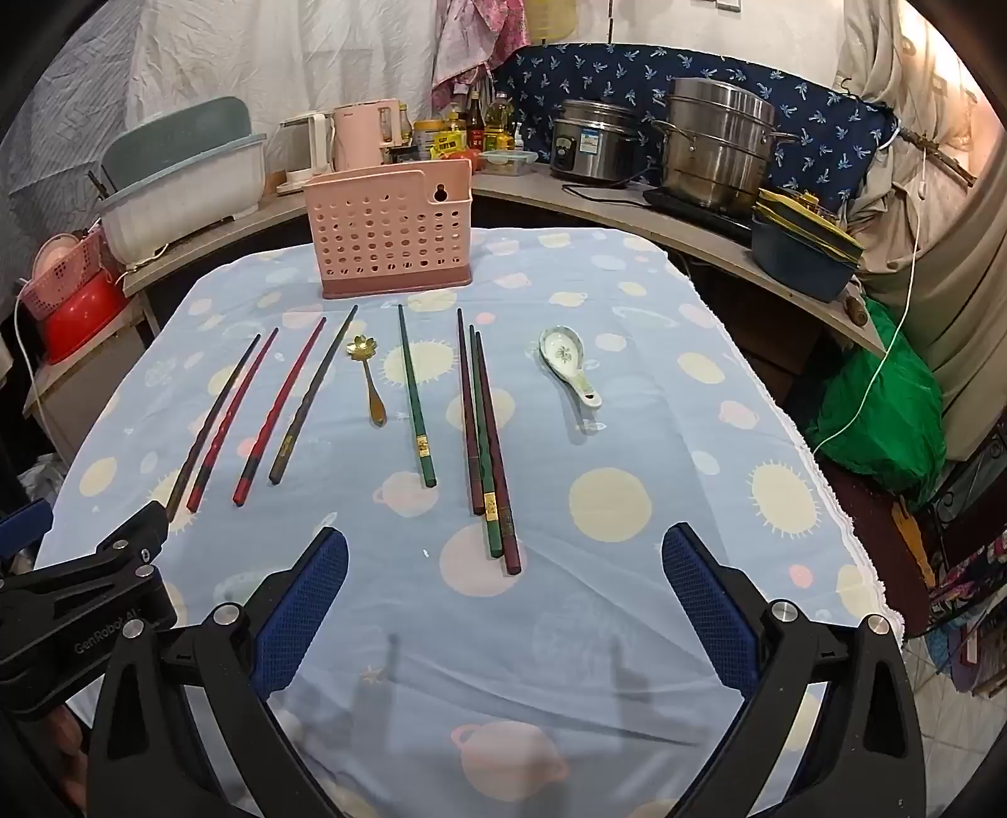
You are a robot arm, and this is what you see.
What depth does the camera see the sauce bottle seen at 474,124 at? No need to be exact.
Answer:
Maybe 1072 mm.
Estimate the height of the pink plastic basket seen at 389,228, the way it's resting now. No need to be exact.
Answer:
I'd say 144 mm.
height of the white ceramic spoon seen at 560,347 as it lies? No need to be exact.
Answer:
It's 21 mm tall.
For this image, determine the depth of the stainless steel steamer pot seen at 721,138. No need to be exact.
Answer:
571 mm, roughly.
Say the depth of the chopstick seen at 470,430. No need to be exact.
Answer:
The camera is 273 mm from the chopstick seen at 470,430.
